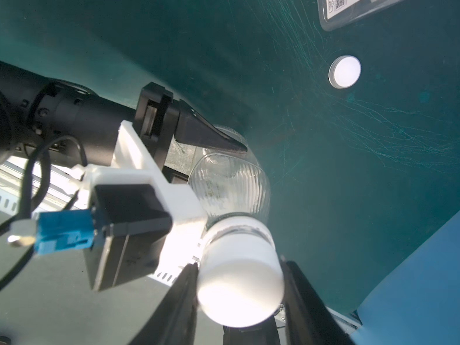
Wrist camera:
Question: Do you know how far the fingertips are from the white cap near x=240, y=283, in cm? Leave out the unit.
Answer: 1.5

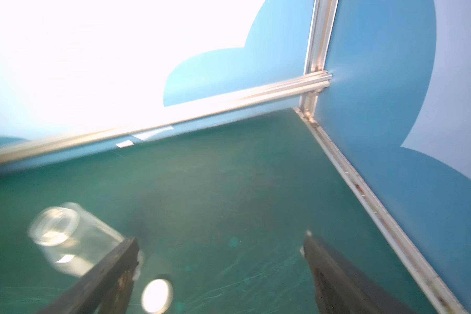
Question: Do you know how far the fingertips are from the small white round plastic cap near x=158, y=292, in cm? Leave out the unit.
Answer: 26.6

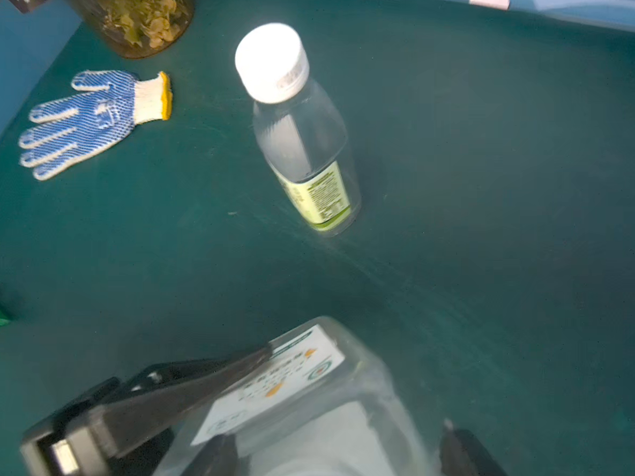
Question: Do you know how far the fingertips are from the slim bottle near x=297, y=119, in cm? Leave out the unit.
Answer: 19.6

